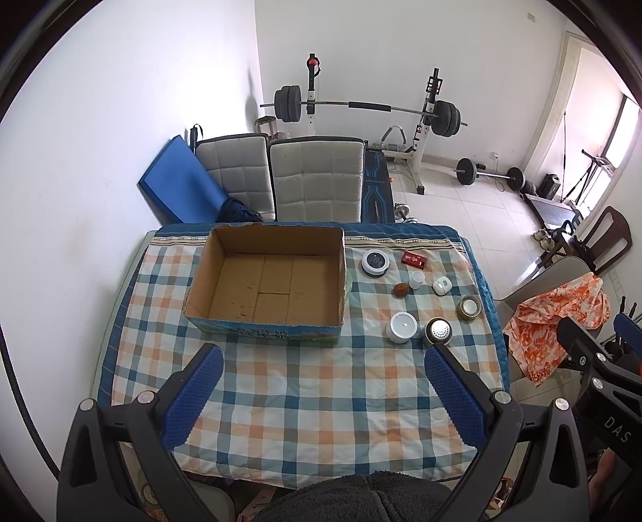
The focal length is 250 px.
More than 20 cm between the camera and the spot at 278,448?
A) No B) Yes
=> B
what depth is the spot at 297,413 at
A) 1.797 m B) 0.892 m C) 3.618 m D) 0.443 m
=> D
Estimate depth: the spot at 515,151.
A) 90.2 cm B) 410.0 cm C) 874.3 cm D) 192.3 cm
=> D
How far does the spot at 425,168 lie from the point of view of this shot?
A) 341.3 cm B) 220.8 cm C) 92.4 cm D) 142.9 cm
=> B
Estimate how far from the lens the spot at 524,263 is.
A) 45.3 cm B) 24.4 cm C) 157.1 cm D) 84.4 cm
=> C
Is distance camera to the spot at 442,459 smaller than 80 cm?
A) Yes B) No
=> A
